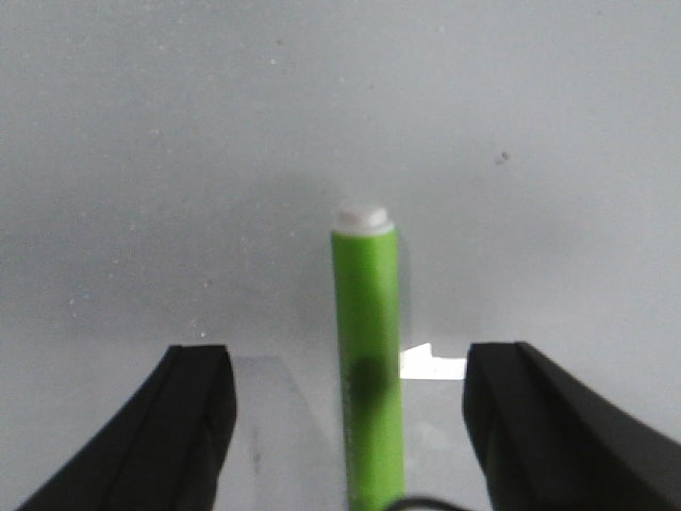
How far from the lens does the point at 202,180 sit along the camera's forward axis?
131mm

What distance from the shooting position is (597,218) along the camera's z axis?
0.135 meters

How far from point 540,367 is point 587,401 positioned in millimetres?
12

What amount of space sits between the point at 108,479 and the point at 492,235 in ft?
0.331

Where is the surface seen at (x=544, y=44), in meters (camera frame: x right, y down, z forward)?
(0.050, -0.048, 0.126)

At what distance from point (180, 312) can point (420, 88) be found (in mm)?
83

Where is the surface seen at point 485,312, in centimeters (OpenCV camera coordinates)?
(3.9, 1.8, 13.9)

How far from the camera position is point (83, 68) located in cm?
12.5

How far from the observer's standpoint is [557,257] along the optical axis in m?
0.137

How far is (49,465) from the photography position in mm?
145

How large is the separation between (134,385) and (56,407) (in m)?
0.022

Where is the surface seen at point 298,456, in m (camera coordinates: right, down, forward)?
(-0.011, 0.059, 0.147)

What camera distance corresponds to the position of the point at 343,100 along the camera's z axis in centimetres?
12.8

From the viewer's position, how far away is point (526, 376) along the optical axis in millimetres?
97

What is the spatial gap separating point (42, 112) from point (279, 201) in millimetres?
60

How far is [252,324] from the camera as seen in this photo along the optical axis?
0.138 m

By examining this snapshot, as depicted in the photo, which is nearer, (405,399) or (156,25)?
(156,25)

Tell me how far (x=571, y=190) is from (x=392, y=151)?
47mm

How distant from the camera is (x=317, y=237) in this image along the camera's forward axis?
0.134 m
